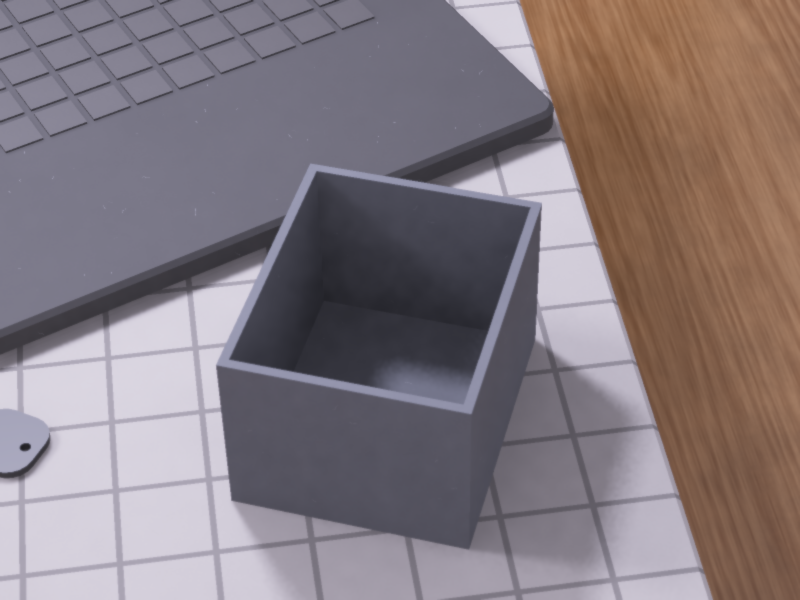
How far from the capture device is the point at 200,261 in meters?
0.738

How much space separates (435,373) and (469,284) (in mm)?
34

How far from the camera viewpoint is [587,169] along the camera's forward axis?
177.3 centimetres

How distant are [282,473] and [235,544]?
0.029 meters

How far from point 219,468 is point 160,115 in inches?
7.08

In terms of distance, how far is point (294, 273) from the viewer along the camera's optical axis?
681 millimetres

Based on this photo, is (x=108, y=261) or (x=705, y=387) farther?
(x=705, y=387)

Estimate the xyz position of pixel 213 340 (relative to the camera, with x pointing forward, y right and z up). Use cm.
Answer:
(72.0, -6.8, -1.5)

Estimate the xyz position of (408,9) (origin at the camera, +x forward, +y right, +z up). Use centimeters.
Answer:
(84.2, 0.4, 12.4)

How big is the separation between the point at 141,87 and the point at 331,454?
23.4 cm

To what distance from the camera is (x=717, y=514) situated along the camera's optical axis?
58.56 inches

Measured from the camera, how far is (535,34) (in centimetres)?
191.8

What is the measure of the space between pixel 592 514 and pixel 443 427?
77 mm

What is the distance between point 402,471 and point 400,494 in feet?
0.038

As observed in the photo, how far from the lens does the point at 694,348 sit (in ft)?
5.288

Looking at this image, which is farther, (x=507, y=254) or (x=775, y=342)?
(x=775, y=342)

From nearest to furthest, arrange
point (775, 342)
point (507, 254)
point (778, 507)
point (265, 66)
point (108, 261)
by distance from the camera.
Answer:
point (507, 254) → point (108, 261) → point (265, 66) → point (778, 507) → point (775, 342)

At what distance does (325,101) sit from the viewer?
79.8 centimetres

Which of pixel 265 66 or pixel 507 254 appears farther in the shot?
pixel 265 66

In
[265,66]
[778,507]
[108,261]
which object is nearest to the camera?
[108,261]

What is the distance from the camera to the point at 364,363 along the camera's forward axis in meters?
0.706

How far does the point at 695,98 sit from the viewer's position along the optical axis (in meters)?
1.844

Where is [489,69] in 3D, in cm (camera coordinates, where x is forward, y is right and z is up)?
(81.2, 3.7, 9.5)
